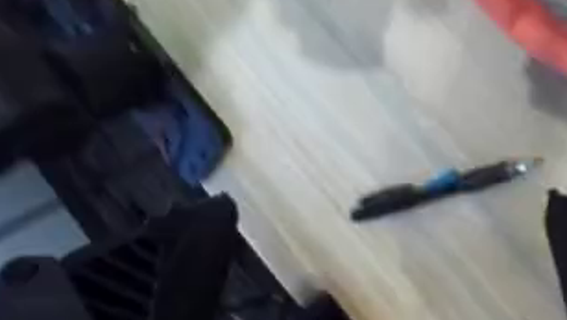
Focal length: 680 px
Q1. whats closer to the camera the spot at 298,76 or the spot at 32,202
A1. the spot at 298,76

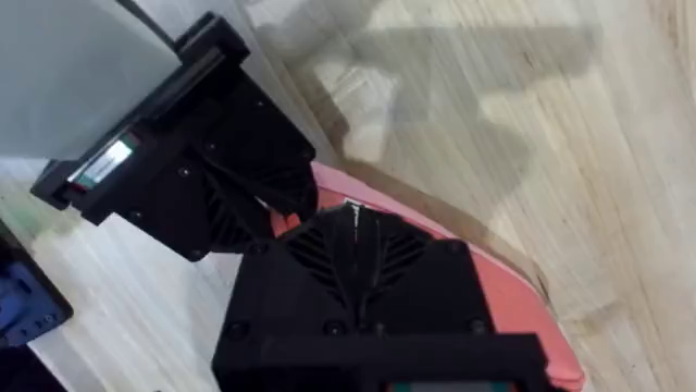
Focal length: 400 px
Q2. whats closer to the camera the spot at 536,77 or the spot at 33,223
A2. the spot at 536,77

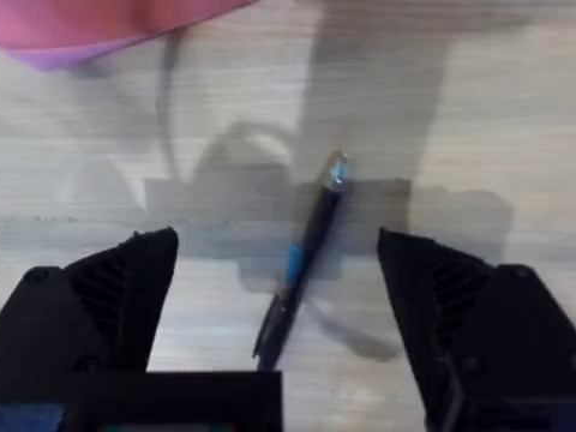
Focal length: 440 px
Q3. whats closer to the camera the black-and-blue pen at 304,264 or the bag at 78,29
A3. the bag

